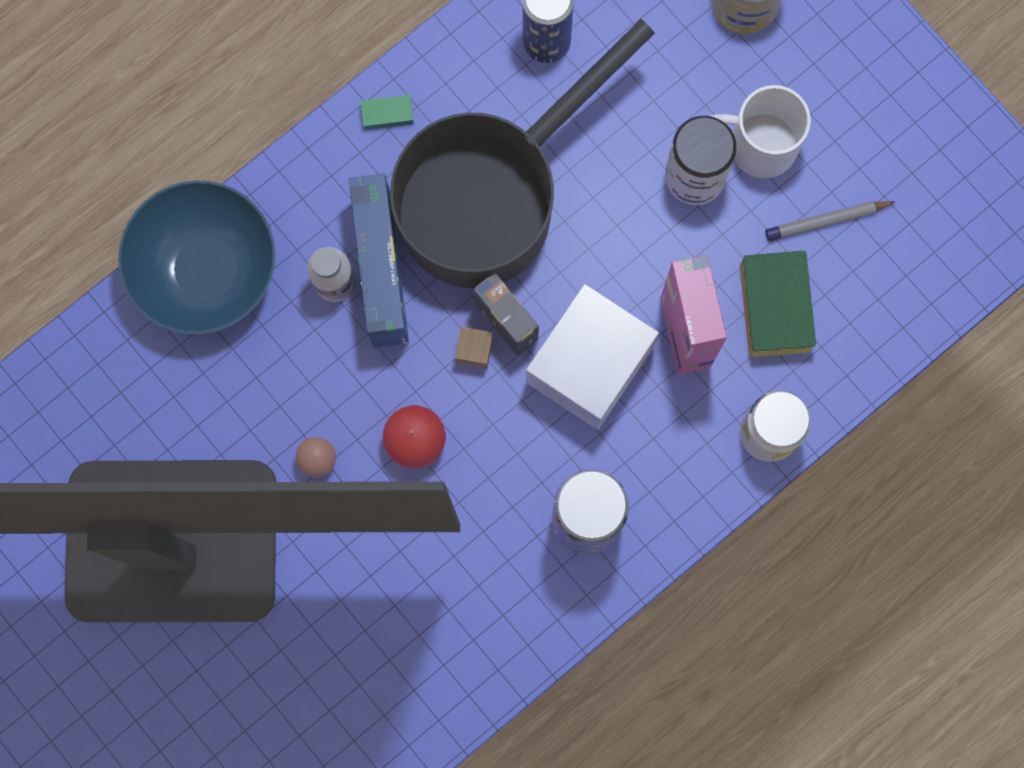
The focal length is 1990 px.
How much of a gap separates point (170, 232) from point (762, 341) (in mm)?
643

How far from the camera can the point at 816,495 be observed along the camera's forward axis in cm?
302.6

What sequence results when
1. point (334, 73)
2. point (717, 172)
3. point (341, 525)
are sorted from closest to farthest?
point (341, 525)
point (717, 172)
point (334, 73)

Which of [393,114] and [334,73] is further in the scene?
[334,73]

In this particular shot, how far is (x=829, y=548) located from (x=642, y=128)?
1058mm

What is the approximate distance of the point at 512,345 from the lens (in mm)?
2092

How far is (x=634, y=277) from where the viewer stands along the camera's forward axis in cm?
213.4

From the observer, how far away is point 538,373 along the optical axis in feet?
6.679

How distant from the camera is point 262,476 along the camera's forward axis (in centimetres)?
209.4

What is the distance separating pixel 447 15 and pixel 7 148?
118.6 centimetres

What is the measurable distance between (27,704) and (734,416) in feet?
2.625

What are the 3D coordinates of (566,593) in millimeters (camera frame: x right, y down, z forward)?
(57, 220, 2081)

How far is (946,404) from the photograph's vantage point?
3.046 meters

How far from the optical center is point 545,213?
7.028 ft

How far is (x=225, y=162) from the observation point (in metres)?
3.116

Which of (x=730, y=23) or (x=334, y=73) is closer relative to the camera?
(x=730, y=23)

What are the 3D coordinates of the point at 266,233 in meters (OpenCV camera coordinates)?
(-0.259, -0.159, 2.097)
